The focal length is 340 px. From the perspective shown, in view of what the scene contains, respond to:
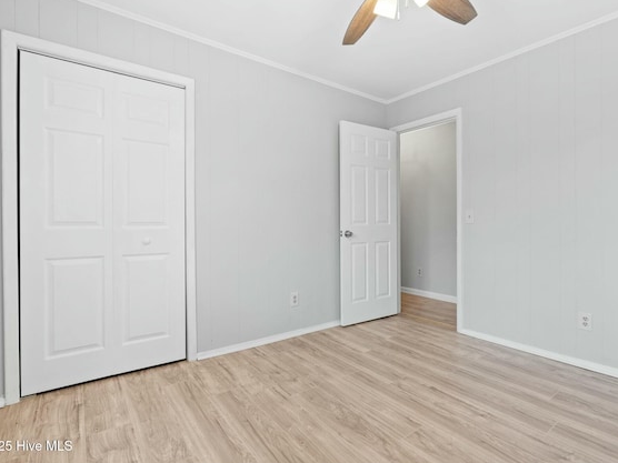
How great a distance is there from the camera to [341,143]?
3.39m

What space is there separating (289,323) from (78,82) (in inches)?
94.7

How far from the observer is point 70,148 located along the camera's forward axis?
2244 millimetres

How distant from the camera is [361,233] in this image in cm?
354

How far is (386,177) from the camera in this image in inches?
147

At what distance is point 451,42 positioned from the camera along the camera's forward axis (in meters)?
2.65

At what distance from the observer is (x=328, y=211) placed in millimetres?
3452

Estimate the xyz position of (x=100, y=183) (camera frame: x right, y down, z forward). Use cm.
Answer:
(-137, -32, 234)

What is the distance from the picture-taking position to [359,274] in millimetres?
3537

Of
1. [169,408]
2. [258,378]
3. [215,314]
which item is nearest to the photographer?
[169,408]

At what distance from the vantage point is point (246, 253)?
9.62 feet

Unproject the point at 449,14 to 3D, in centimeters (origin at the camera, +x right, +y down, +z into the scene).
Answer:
(79, -121, 187)

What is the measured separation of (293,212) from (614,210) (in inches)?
96.1

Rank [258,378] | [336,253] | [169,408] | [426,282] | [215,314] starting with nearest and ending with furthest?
[169,408] < [258,378] < [215,314] < [336,253] < [426,282]

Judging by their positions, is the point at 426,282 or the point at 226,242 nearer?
the point at 226,242

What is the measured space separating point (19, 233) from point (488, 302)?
3.49 metres

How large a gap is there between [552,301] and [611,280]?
1.37ft

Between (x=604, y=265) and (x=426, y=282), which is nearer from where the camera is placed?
(x=604, y=265)

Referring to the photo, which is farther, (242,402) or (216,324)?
(216,324)

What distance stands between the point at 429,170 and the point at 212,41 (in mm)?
3316

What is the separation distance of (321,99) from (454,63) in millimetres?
1248

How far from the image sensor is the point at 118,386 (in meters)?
2.27

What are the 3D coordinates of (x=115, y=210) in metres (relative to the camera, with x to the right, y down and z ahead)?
(-1.30, -0.14, 2.39)
